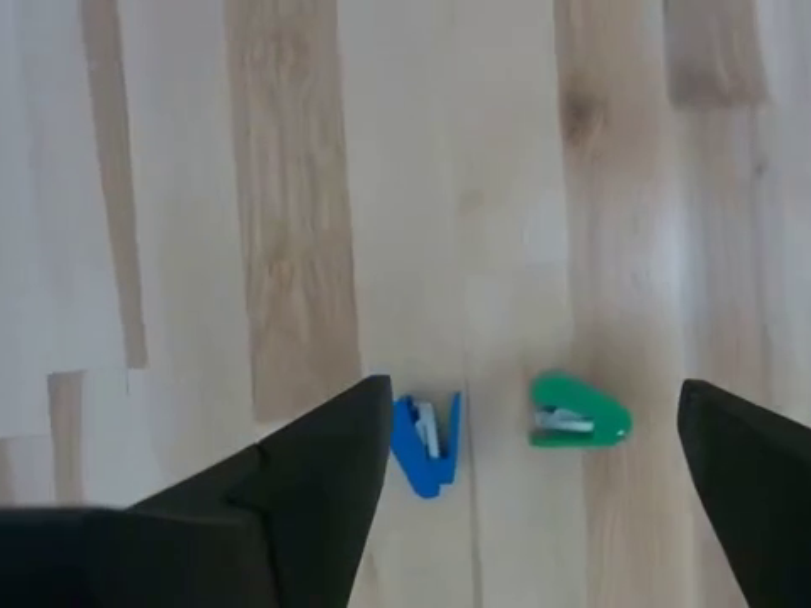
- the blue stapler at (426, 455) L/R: left
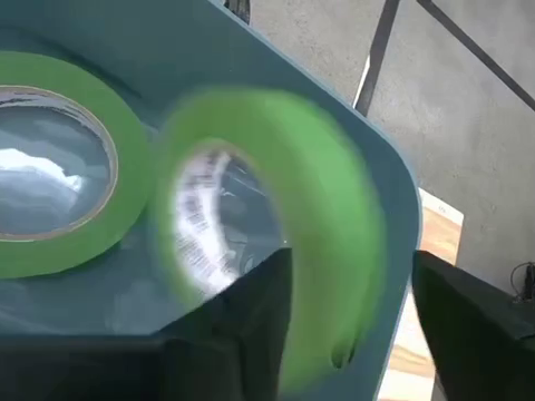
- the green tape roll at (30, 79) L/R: left
